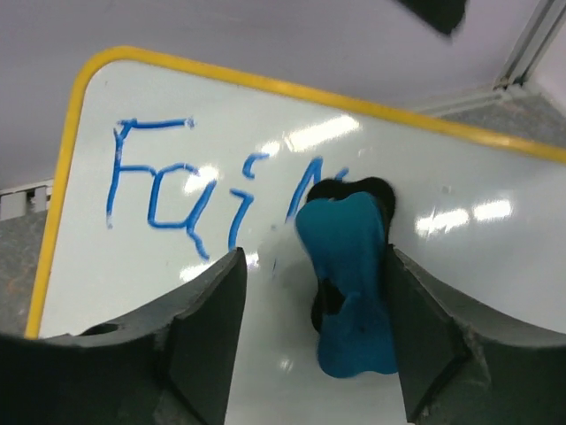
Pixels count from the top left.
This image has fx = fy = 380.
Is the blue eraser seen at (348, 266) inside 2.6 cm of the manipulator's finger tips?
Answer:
Yep.
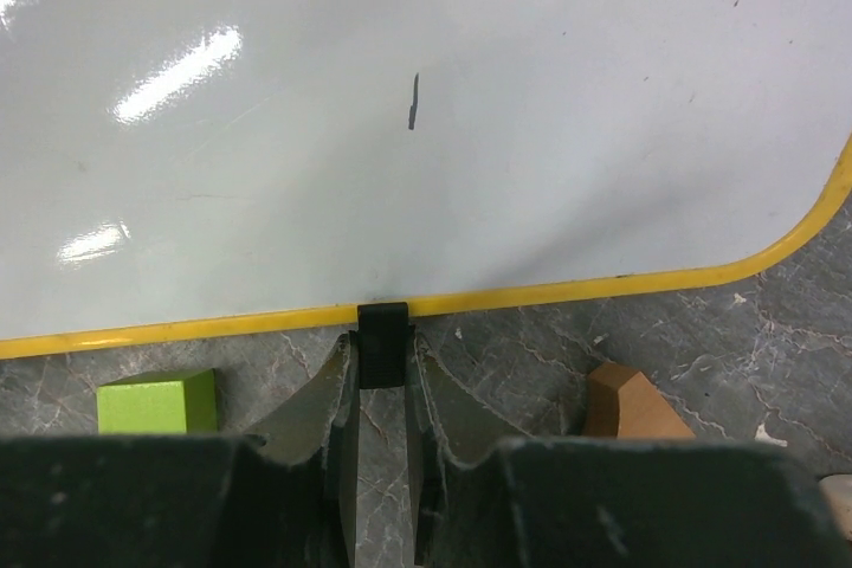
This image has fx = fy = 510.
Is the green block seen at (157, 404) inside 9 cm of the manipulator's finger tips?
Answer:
Yep.
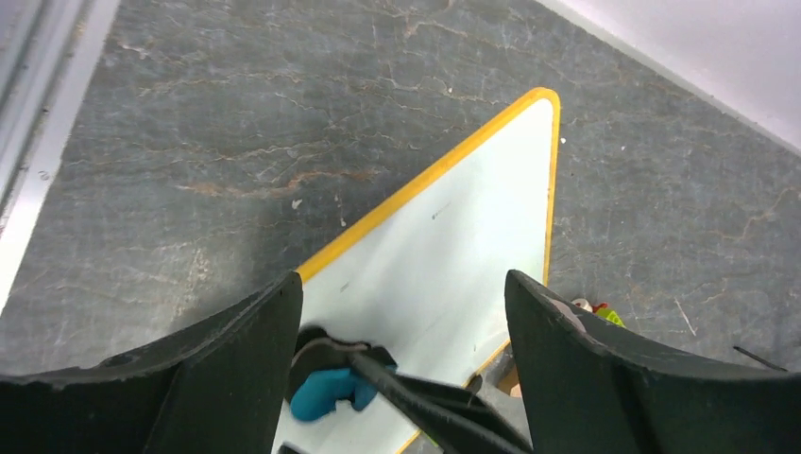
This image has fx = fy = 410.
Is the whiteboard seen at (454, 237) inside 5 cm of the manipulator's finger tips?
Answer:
Nope.
